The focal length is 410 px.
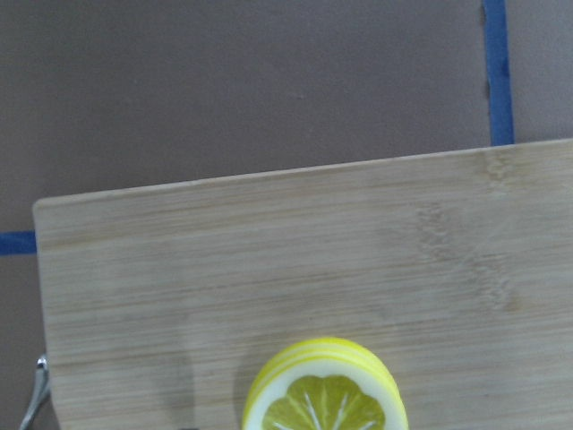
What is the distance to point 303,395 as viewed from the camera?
14.4 cm

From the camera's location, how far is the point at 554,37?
186 millimetres

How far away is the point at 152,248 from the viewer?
0.557 feet

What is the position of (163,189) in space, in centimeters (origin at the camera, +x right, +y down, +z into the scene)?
(-5.1, -1.0, 17.0)

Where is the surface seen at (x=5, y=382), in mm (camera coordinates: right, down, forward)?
(-124, 74, 181)

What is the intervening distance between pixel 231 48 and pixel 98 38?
6.0 cm

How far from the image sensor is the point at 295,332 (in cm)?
17.0

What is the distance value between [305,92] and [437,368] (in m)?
0.131

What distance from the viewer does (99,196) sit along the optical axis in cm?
17.0

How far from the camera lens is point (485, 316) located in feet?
0.563

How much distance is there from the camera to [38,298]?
0.182 meters

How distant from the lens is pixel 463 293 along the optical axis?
0.172 metres

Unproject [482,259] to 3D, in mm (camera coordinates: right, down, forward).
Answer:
(81, 19, 172)

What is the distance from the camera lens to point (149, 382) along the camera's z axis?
0.553ft

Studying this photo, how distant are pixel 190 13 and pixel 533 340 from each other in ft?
0.671

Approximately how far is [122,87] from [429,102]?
137 mm

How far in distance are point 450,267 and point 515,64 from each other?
97mm

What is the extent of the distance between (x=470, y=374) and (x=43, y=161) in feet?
0.675
